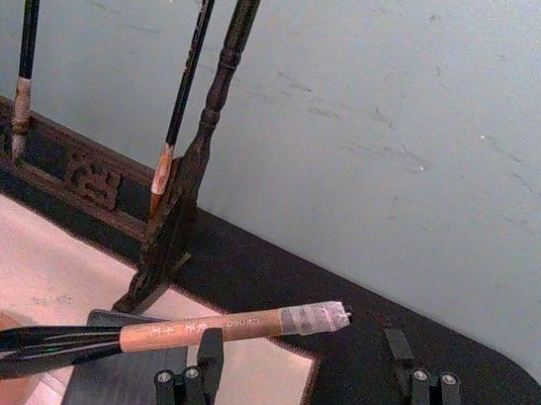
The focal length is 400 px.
### Work out which of the spot at pixel 204,268 and the spot at pixel 198,48 is closer to the camera.
the spot at pixel 198,48

### Give me the range from the camera to the spot at pixel 349,197. Answer in mm.
around 440 millimeters

### what is distance of the spot at pixel 175,3 to the camera
Answer in mm.
around 431 millimeters

### What's the camera depth reading for the spot at pixel 375,295 (mm)?
around 453 millimeters

### Distance of the spot at pixel 349,197 relative to the spot at pixel 175,3 (mm)?
around 279 millimeters

### Depth check: is the spot at pixel 226,333 in front of the spot at pixel 501,391 from the camera's point of view? (yes/no)
yes

### Tell me how far it is between the spot at pixel 204,268 and the spot at pixel 198,48. Answer in mm.
around 215 millimeters

### Roughly how far is the spot at pixel 375,295 from the spot at pixel 226,333 in the actual scene (mm)?
around 301 millimeters

